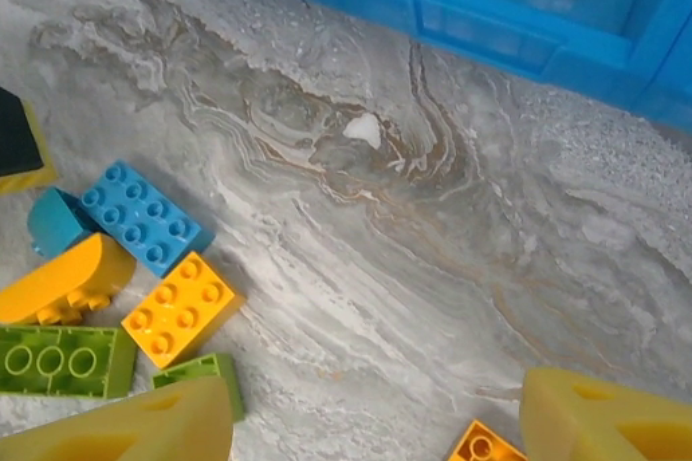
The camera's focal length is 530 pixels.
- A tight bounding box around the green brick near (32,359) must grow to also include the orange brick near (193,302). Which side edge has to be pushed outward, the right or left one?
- right
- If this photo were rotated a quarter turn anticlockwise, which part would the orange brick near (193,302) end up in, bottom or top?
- bottom
